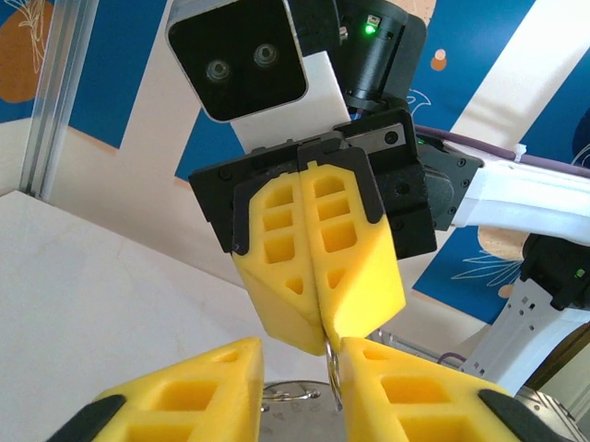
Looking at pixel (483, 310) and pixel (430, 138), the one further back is pixel (483, 310).
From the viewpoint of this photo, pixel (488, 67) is 61.3 cm away.
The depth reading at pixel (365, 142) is 15.8 cm.
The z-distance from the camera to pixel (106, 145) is 67.4 cm.
